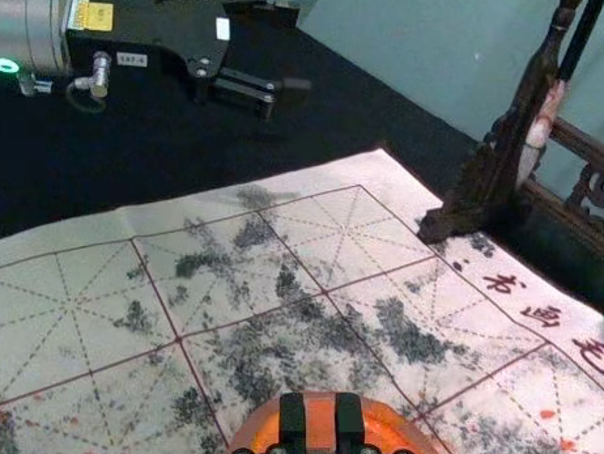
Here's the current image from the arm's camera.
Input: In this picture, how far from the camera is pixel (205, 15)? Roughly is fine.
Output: Around 329mm.
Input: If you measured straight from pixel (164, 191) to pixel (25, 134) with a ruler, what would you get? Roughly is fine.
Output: Around 157mm.
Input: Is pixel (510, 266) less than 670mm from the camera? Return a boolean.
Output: True
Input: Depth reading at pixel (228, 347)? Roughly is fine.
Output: Around 290mm.
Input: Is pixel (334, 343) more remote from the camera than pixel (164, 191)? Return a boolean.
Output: False
